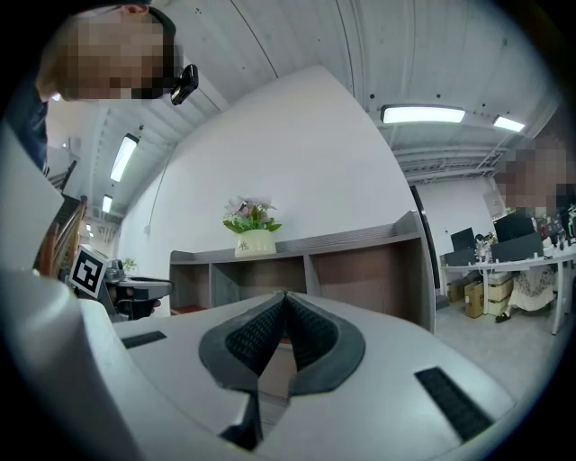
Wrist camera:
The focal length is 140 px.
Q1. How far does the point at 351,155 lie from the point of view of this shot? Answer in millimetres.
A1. Depth: 454mm.

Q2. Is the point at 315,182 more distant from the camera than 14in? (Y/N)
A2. Y

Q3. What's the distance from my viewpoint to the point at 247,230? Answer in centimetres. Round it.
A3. About 39cm.

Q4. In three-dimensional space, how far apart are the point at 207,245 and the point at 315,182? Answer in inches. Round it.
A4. The distance is about 22in.

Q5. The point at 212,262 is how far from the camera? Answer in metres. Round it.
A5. Around 0.39m.

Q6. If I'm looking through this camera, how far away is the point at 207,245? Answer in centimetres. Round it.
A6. About 60cm from the camera.

